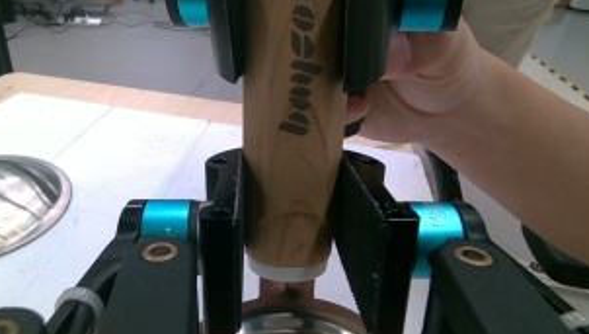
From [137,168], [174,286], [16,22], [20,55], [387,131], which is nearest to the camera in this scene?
[174,286]

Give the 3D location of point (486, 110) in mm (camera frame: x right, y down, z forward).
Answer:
(100, -30, 233)

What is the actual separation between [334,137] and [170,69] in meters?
2.649

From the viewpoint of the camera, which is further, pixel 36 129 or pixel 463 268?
pixel 36 129

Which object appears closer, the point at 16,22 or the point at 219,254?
the point at 219,254

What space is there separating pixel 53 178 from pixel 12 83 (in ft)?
0.924

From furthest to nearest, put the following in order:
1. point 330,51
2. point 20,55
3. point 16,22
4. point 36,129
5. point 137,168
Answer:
point 16,22
point 20,55
point 36,129
point 137,168
point 330,51

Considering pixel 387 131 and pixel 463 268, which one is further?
pixel 387 131

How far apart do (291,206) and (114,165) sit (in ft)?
1.187

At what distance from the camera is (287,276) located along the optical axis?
9.1 centimetres

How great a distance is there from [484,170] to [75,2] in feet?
12.504

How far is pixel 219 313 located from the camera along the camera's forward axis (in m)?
0.078

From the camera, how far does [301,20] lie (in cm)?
8.6

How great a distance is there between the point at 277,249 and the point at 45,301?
0.804 feet

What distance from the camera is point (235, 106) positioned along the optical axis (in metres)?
0.573

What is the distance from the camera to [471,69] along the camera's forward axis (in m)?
0.204

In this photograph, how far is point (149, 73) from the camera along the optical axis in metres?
2.451

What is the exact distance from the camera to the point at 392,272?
0.242 ft

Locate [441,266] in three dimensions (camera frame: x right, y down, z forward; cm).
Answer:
(2.3, 1.6, 7.1)

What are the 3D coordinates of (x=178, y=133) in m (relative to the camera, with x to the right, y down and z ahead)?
(-0.133, -0.038, 0.473)

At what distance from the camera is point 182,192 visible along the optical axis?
0.382 meters

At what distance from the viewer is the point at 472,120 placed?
9.20 inches

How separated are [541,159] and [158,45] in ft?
9.811
